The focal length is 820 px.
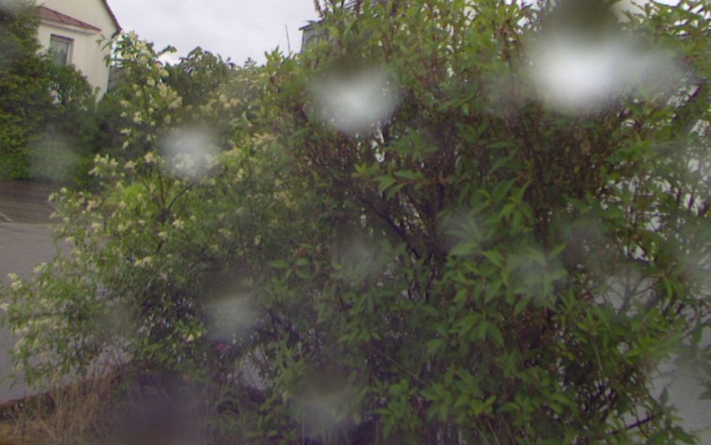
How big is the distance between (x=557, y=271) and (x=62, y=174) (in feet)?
79.0

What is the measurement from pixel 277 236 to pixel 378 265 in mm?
390

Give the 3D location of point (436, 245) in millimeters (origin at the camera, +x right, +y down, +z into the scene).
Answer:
(222, 60, 2396)

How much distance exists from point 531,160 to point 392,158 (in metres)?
0.38

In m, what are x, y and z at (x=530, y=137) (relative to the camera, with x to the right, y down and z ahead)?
(0.42, -0.20, 2.06)

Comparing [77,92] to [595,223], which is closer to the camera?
[595,223]

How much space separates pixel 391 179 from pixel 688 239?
0.84 m

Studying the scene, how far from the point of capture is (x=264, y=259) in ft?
9.38

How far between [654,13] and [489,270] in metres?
1.20

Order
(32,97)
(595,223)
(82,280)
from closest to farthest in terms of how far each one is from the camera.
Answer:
(595,223) → (82,280) → (32,97)

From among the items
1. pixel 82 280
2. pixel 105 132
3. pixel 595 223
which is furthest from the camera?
pixel 105 132

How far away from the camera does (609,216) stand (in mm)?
2054

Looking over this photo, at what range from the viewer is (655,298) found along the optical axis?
93.6 inches

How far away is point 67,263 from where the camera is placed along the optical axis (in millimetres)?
8661

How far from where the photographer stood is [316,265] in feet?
9.11

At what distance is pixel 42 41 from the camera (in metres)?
25.8

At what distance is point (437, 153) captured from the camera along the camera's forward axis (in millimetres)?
2215

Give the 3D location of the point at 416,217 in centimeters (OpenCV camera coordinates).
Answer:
(16, -2, 226)

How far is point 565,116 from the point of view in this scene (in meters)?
2.08

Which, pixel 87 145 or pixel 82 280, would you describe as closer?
pixel 82 280

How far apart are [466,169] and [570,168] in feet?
1.21

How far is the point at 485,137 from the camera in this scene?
220cm

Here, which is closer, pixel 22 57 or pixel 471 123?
pixel 471 123
